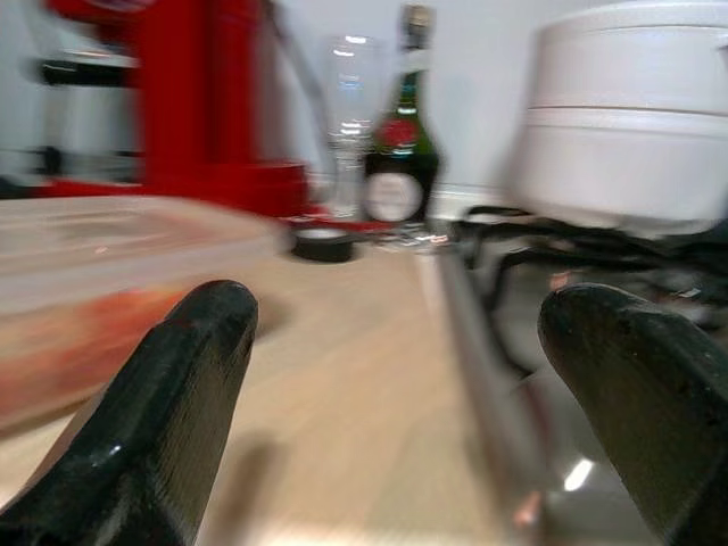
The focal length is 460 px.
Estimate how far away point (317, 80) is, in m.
0.49
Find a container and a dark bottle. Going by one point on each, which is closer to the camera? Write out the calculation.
Container: pixel (643, 173), depth ~ 37.1 cm
Dark bottle: pixel (403, 159), depth ~ 50.9 cm
Compare the depths: 37.1 < 50.9
Answer: container
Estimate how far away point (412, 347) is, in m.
0.24
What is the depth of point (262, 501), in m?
0.13
